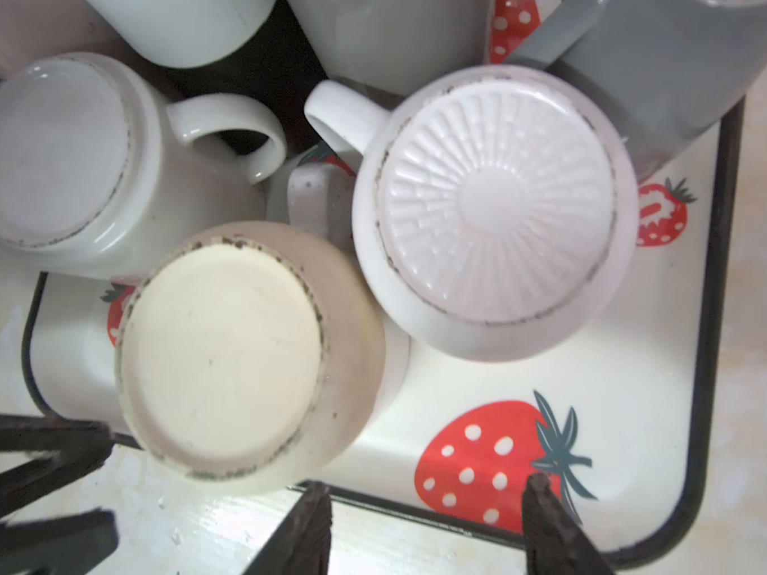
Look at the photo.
Along the image's vertical axis, the plain white mug at (x=57, y=150) is displaced from the grey mug at (x=676, y=50) in this direction: down.
Pushing the strawberry-printed tray at (x=659, y=420) to the grey mug at (x=676, y=50) moves it, in depth from the camera, closer
Moving the grey mug at (x=676, y=50) over to the plain white mug at (x=57, y=150) requires a horizontal shift in the frame to the left.
Carrying the plain white mug at (x=57, y=150) to the strawberry-printed tray at (x=659, y=420) means a horizontal move to the right in the frame.
Looking at the image, the plain white mug at (x=57, y=150) is positioned relative to the strawberry-printed tray at (x=659, y=420) in this vertical direction: up.
